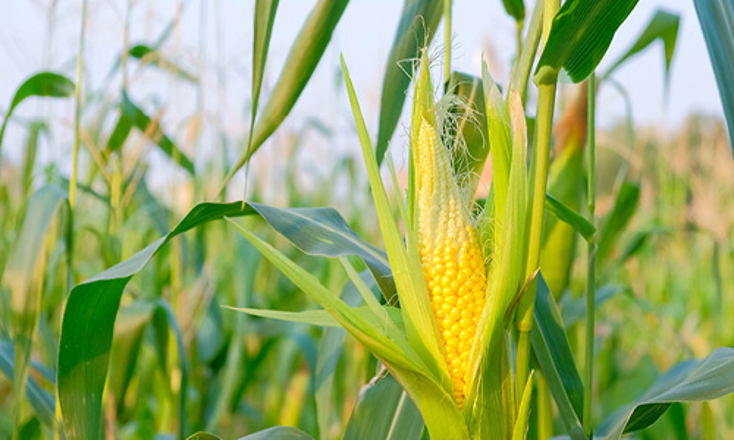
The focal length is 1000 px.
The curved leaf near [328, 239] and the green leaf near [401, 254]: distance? About 12.1 cm, straight-line.
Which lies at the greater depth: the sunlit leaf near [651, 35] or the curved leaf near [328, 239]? The sunlit leaf, I'd say.
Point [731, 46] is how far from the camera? Its depth is about 63.1 cm.
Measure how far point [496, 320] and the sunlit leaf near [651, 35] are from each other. Estimated: 38.2 cm.
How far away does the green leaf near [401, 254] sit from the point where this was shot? Estimated at 63.9 cm.
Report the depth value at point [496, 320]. Maybe 62.8 cm.
